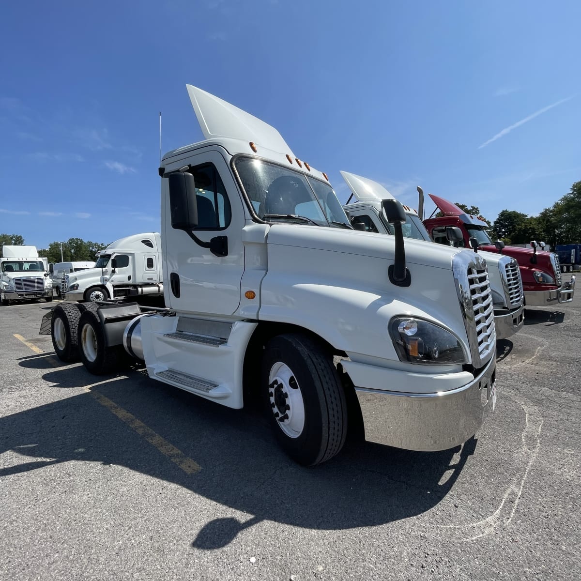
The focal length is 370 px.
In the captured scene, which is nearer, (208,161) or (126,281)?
(208,161)

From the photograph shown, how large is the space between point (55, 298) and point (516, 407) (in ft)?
93.1

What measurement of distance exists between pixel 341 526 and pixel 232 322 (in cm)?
178

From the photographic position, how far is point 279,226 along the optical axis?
10.1ft

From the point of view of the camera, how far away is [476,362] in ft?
7.98

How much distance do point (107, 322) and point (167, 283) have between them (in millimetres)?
1889

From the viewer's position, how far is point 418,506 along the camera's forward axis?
237 centimetres

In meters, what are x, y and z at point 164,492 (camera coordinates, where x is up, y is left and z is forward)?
(-1.39, 0.86, 2.54)

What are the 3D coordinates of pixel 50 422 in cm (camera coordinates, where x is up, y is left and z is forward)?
(-134, 244, 374)

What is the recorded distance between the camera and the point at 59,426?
364 centimetres

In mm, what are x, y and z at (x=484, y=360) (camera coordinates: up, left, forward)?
(-493, -1361, 2580)

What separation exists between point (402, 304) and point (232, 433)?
2.06 meters

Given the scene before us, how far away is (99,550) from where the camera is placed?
2.03 m

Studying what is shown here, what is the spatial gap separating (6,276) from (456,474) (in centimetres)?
2579

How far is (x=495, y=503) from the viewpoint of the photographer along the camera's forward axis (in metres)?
2.38

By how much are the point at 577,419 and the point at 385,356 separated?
9.10 feet

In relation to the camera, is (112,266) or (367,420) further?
(112,266)

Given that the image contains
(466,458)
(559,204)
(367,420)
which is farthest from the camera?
(559,204)

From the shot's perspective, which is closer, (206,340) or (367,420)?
(367,420)

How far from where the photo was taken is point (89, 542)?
2.09 metres

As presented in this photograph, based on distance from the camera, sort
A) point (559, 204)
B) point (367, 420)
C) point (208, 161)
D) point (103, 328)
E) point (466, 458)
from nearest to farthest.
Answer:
point (367, 420), point (466, 458), point (208, 161), point (103, 328), point (559, 204)

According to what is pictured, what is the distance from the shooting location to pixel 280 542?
6.82 ft

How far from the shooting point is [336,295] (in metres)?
2.53
